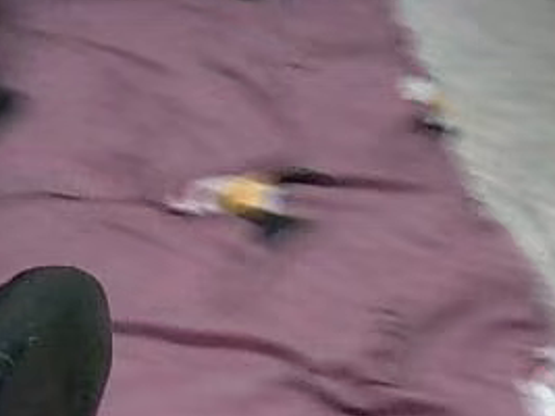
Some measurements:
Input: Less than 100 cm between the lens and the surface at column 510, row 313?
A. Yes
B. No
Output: A. Yes
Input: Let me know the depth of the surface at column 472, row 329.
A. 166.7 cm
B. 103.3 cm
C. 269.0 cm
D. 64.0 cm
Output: D. 64.0 cm
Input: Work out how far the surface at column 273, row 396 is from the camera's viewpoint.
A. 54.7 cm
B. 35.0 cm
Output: A. 54.7 cm
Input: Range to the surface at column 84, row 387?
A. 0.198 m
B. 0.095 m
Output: B. 0.095 m
